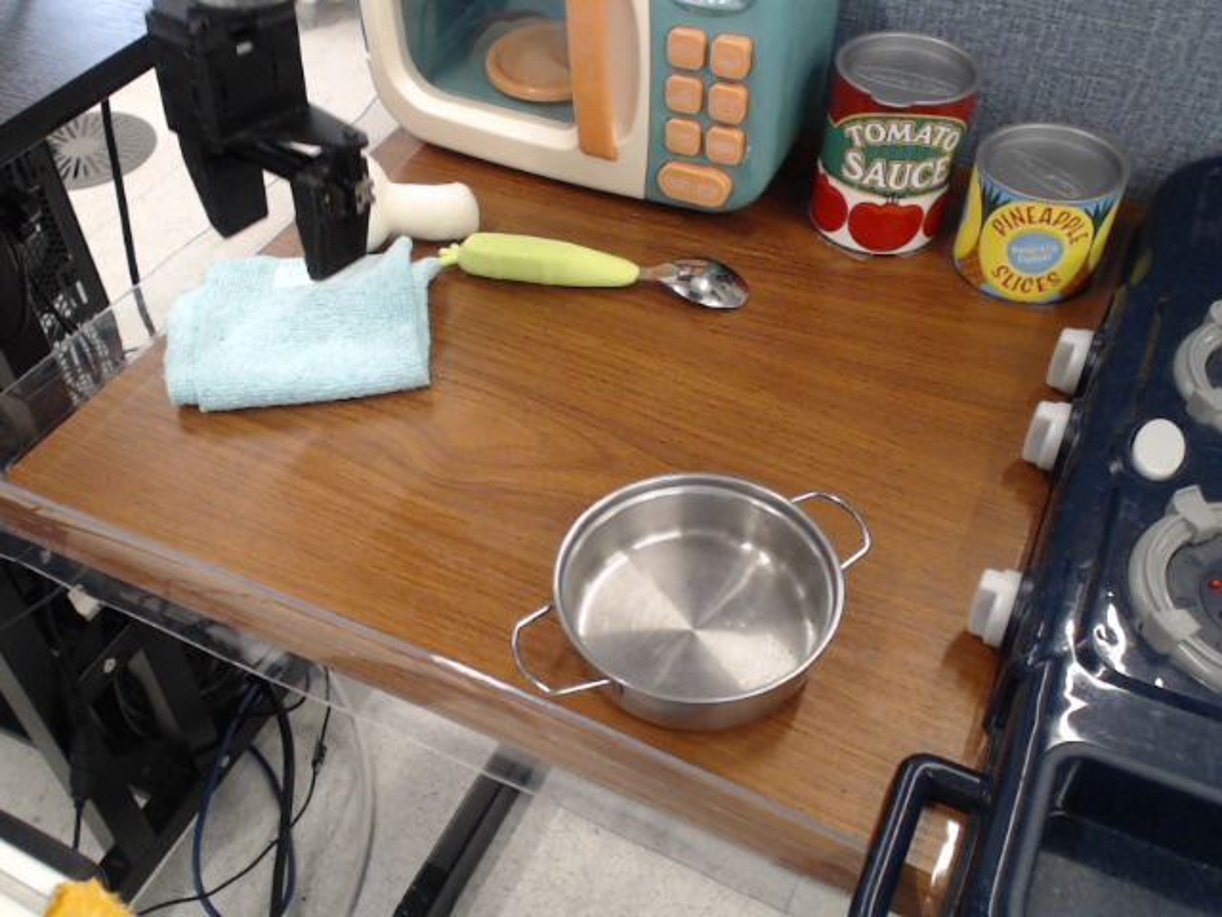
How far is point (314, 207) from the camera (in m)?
0.45
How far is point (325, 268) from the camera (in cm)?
46.7
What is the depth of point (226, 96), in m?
0.42
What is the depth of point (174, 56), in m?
0.41
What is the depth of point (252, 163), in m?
0.47
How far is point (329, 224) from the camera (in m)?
0.45
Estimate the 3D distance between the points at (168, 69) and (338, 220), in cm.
8.3
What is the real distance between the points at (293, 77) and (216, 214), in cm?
8.0
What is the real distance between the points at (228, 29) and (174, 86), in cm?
3.2
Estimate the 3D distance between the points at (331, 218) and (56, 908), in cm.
27.0
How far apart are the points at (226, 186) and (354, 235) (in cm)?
6.1
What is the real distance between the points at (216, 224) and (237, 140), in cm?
7.4
